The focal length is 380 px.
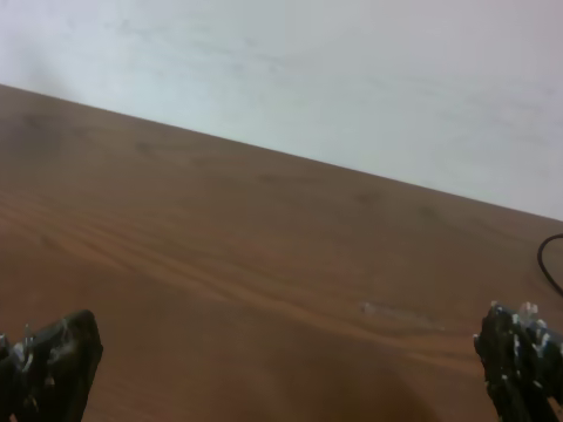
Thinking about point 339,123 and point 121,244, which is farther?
point 339,123

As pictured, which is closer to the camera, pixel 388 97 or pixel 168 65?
pixel 388 97

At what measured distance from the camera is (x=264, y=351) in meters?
0.30

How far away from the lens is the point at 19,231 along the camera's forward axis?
371 millimetres

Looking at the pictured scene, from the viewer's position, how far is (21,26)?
642mm

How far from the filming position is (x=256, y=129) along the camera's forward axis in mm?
630

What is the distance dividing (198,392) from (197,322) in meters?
0.06

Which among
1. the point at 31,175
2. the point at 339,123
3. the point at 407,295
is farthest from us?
the point at 339,123

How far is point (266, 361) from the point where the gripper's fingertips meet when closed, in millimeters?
211

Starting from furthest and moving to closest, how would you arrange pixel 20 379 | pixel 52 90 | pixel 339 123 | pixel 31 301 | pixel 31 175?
pixel 52 90, pixel 339 123, pixel 31 175, pixel 31 301, pixel 20 379

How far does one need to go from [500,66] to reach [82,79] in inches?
26.03

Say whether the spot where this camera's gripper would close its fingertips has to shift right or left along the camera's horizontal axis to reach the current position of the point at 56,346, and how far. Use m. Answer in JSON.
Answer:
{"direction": "left", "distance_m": 0.046}

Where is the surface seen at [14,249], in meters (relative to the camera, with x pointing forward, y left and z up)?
(0.350, 0.247, -0.035)

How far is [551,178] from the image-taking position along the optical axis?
0.56m

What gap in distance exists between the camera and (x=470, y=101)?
53.4 centimetres

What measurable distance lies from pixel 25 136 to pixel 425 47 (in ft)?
1.90

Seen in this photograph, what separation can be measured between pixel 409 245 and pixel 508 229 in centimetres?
17.9

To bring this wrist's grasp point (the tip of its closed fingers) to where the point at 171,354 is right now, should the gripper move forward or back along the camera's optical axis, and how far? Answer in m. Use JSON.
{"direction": "forward", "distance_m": 0.188}

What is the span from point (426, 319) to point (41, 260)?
35.7 centimetres

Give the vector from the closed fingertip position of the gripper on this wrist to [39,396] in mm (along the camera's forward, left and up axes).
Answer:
(-21, 47, -2)

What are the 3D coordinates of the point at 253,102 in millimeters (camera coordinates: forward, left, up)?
(609, 44, 174)

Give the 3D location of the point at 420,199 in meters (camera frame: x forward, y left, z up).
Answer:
(0.562, -0.206, 0.017)

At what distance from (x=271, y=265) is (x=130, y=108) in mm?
446

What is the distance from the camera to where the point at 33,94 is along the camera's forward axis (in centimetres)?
69.1

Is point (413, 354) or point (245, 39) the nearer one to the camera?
point (413, 354)

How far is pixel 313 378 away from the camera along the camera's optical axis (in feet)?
0.93

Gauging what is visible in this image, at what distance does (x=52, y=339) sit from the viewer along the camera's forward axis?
0.08 meters
